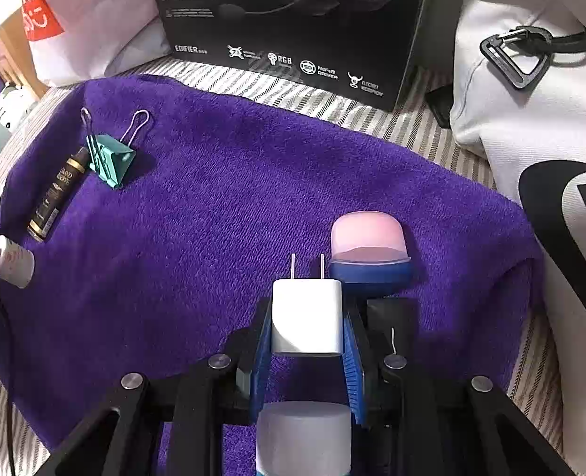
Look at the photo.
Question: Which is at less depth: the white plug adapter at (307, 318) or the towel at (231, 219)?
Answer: The white plug adapter, I think.

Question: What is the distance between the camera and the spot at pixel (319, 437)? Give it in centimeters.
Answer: Looks like 7.8 centimeters.

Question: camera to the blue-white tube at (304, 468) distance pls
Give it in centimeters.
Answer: Looks like 7.4 centimeters.

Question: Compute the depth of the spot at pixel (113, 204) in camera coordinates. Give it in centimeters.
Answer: The spot at pixel (113, 204) sits about 15.9 centimeters away.

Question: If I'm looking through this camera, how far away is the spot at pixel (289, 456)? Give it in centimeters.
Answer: Roughly 7.6 centimeters from the viewpoint.

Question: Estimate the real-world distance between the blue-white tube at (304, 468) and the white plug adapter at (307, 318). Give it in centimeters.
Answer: Close to 5.6 centimeters.

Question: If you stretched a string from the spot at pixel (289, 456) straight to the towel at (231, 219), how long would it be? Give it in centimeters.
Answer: Estimated: 11.4 centimeters.

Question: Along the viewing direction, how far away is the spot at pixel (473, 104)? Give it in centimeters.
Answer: About 12.4 centimeters.

